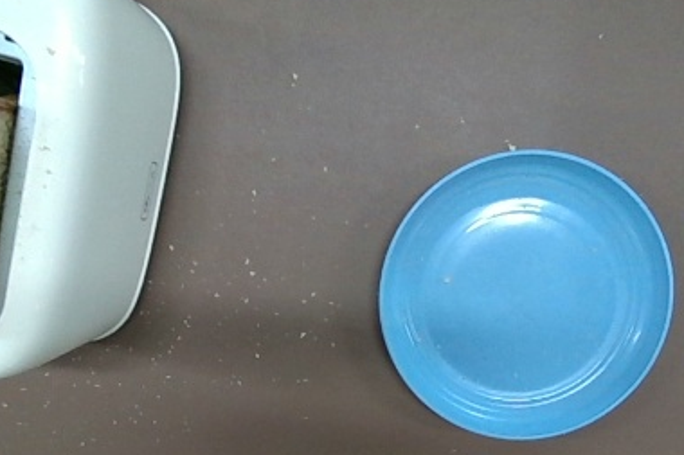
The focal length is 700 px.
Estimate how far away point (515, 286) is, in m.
0.487
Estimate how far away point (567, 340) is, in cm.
49.2
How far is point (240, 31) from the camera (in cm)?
46.5
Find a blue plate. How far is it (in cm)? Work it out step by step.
Pixel: (528, 286)
Opposite edges: (380, 294), (672, 294)
Span in pixels = 672 - 380 = 292 px
Actual span ≈ 19.8 cm
Distance from the camera = focal length * actual span / span in pixels = 700 * 19.8 / 292 = 47.5 cm
